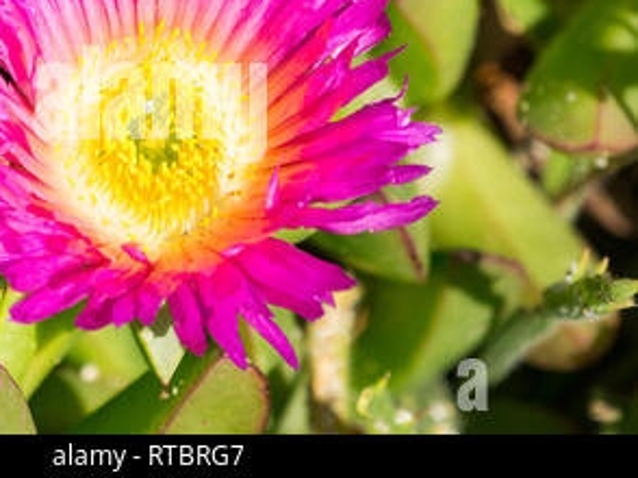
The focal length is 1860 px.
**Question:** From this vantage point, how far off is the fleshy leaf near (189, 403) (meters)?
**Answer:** Approximately 0.260 m.

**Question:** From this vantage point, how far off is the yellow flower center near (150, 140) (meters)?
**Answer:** Approximately 0.286 m.

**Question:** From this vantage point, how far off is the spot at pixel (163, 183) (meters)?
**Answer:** Approximately 0.279 m.

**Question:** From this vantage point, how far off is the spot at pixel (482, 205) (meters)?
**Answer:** Approximately 0.308 m.

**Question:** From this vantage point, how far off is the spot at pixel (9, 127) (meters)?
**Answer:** Approximately 0.251 m.

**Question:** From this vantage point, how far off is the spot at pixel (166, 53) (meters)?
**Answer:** Approximately 0.284 m.

